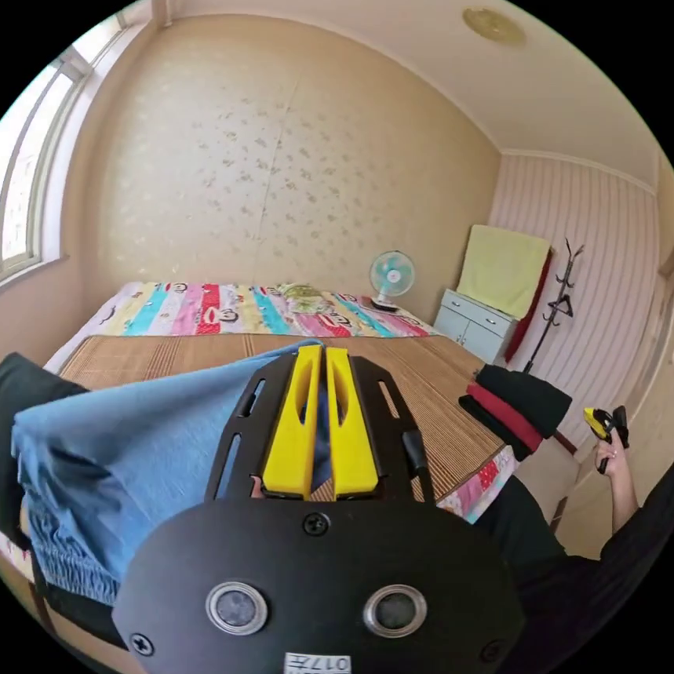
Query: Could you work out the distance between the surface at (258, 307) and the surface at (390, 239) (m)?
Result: The segment joining the surface at (258, 307) and the surface at (390, 239) has a length of 1.8 m.
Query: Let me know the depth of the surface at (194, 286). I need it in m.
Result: The z-distance from the camera to the surface at (194, 286) is 1.7 m.
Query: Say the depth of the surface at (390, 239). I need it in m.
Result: The z-distance from the camera to the surface at (390, 239) is 2.4 m.
